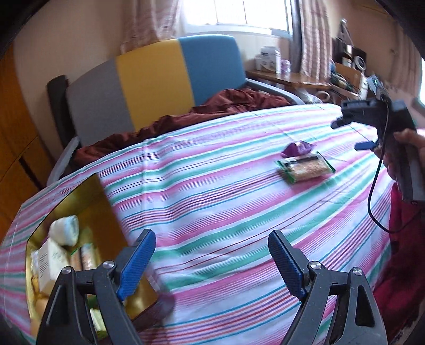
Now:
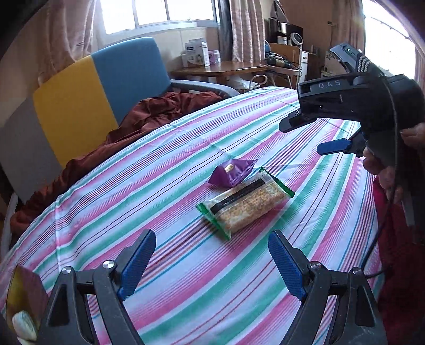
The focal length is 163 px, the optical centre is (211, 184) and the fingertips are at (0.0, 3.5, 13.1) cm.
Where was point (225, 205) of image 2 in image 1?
[294, 163]
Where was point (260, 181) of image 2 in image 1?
[316, 157]
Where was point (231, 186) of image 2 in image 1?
[298, 155]
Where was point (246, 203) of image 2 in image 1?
[306, 166]
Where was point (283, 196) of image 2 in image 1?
[328, 169]
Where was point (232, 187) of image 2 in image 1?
[299, 155]
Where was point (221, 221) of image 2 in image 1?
[290, 171]
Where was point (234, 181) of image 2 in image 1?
[301, 152]
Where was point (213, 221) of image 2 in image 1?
[285, 171]
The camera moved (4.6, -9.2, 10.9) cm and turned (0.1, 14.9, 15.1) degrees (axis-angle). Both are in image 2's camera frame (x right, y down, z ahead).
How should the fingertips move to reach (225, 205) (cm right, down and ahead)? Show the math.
In image 1: (294, 163)
Lens distortion: too large to triangulate
Estimated depth ~ 19.2 cm
Right of the camera = (x - centre x) * depth / focal length = (225 - 211) * 19.2 / 163 = 1.6 cm
Down from the camera = (y - centre y) * depth / focal length = (205 - 184) * 19.2 / 163 = 2.5 cm
Offset = (right, down, depth) - fingertips = (1.6, 2.5, 19.2) - (0.0, 3.5, 13.1) = (1.6, -1.0, 6.1) cm
Between the fingers? no
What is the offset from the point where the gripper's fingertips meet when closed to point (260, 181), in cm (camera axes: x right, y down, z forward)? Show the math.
In image 1: (316, 157)
Lens distortion: too large to triangulate
Estimated depth ~ 21.0 cm
Right of the camera ~ 6.5 cm
Down from the camera ~ -0.4 cm
Offset = (right, down, depth) - fingertips = (6.5, -0.4, 21.0) - (0.0, 3.5, 13.1) = (6.5, -3.9, 7.9) cm
Between the fingers? no
